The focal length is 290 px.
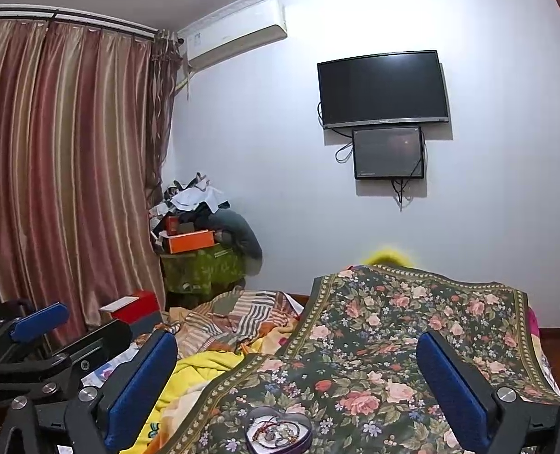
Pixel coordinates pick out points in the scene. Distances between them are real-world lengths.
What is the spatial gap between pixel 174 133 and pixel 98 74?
0.89 m

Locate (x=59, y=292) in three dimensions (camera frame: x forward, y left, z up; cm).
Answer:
(130.7, 133.7, -35.0)

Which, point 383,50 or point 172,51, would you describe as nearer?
point 383,50

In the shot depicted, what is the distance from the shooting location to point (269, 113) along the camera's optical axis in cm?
183.6

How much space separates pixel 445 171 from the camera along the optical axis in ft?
4.48

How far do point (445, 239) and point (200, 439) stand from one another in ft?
5.05

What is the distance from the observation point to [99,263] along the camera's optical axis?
159.8 centimetres

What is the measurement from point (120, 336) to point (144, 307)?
1266mm

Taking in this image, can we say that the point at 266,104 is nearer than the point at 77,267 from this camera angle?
No

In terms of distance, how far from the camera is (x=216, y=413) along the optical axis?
1.310 ft

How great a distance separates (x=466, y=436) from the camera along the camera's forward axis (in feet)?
0.17

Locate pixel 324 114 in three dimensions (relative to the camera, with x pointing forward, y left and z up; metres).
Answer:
(1.596, -0.254, 0.673)

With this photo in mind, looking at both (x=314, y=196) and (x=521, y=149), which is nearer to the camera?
(x=521, y=149)

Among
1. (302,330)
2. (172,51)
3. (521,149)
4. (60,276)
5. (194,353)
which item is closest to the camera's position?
(302,330)

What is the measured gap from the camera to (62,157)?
1.40m

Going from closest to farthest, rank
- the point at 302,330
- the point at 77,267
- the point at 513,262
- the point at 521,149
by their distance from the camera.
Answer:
1. the point at 302,330
2. the point at 521,149
3. the point at 513,262
4. the point at 77,267

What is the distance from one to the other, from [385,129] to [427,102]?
0.29m

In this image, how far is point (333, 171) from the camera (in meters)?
1.69

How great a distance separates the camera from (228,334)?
105.6 centimetres

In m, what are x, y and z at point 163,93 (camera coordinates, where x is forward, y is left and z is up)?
(2.075, 0.976, 1.139)

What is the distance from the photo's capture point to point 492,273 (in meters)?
1.29

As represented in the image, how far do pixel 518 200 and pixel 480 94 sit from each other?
2.064 feet

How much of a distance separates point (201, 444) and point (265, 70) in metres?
2.05
